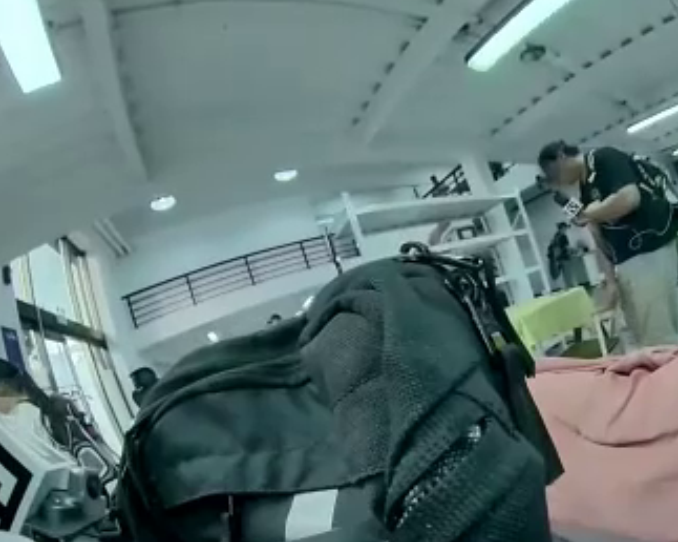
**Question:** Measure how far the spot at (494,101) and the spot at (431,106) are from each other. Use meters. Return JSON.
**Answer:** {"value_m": 0.73}

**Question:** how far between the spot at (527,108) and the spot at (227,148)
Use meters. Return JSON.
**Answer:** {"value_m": 3.20}

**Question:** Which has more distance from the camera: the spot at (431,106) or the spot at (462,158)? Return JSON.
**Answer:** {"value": "spot at (462,158)"}

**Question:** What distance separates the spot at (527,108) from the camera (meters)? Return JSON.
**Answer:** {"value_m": 3.32}

